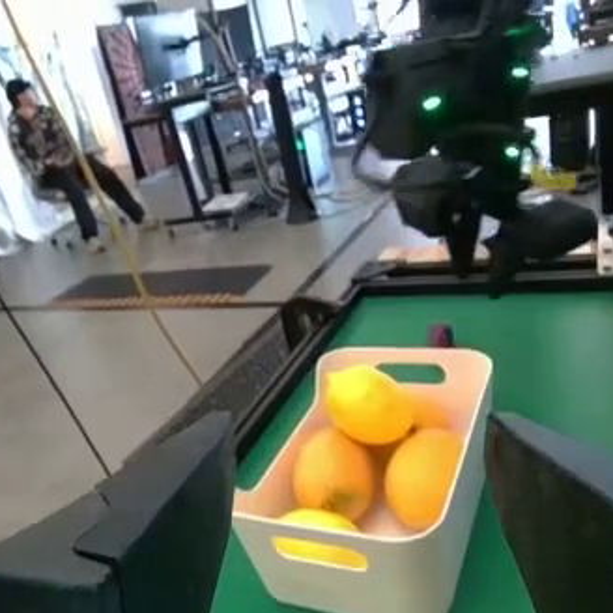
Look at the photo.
### For a two-finger grasp, how wide is the yellow lemon at (370, 408)?
A. 3 centimetres B. 11 centimetres C. 6 centimetres
C

### dist the orange fruit at (333, 468) to the yellow lemon at (370, 408)?
A. 18 centimetres B. 12 centimetres C. 7 centimetres D. 5 centimetres
D

### How far away does the yellow lemon at (370, 408) sit from the point where this was shot?
A. 88 centimetres B. 19 centimetres C. 41 centimetres
C

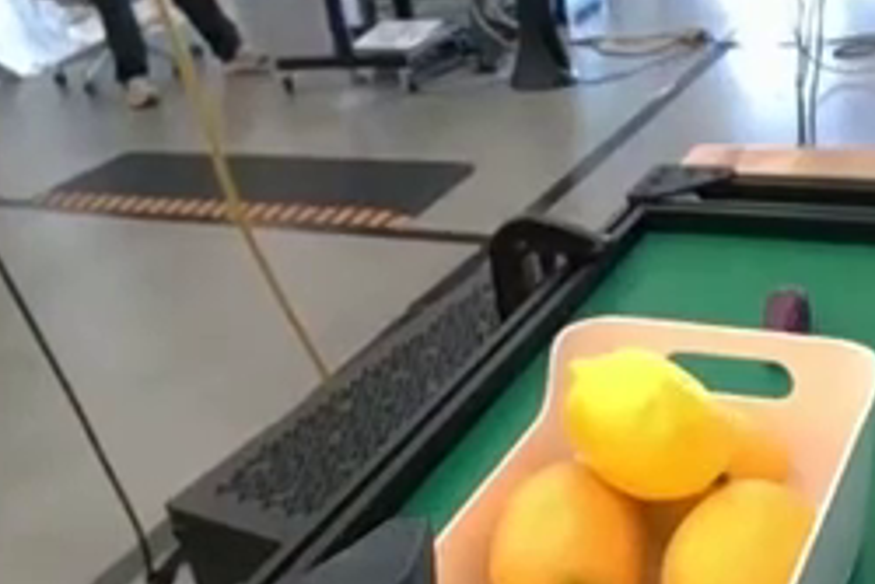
### dist the yellow lemon at (652, 435) to the orange fruit at (568, 550)?
A. 2 centimetres B. 5 centimetres
B

### How far away does the orange fruit at (568, 550) sit from the point where this was shot?
A. 40 centimetres B. 65 centimetres
A

